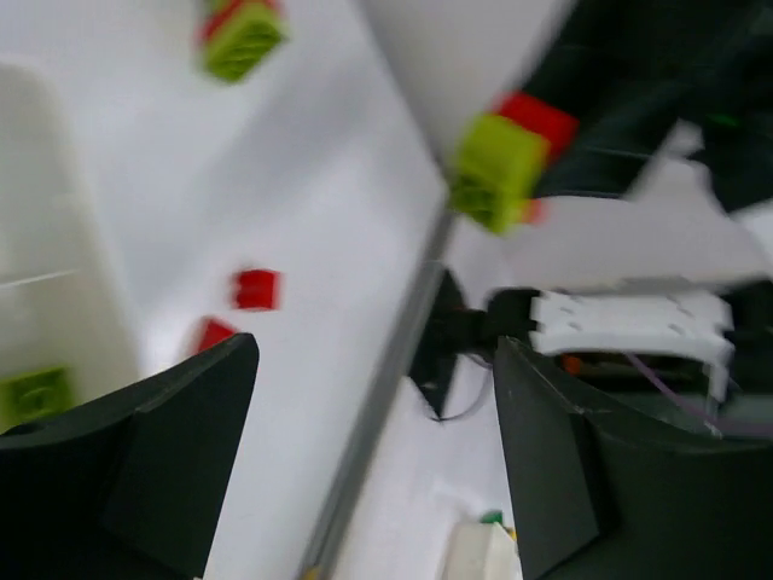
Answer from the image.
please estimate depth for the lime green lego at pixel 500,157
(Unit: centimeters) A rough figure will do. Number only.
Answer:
21
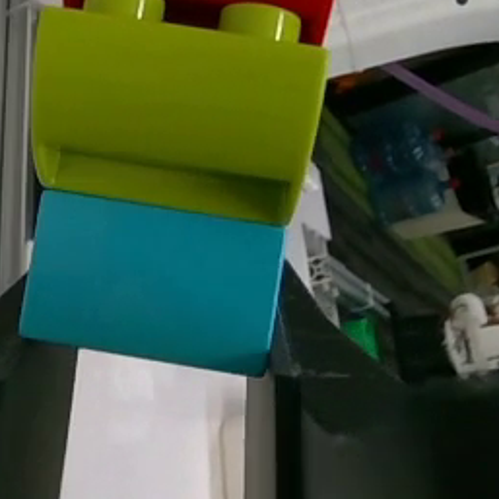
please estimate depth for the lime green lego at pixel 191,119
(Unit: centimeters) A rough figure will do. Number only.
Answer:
9
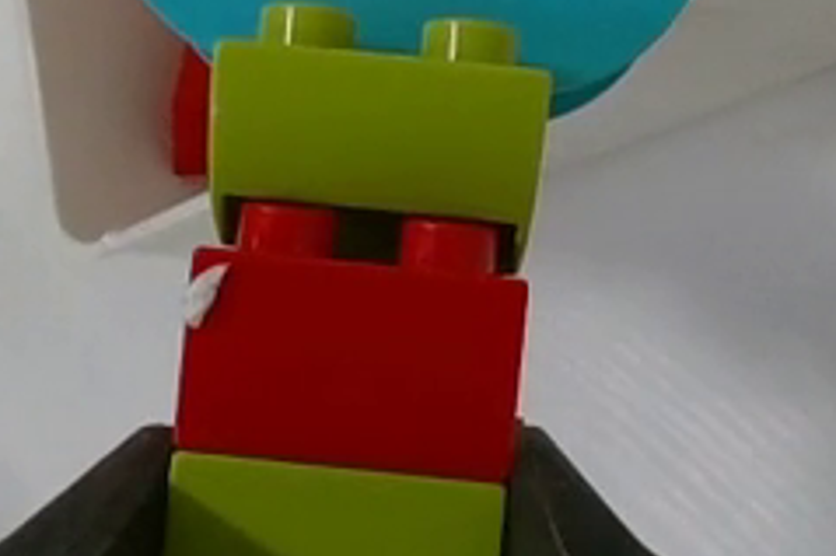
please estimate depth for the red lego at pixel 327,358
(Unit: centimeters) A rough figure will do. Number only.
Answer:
13
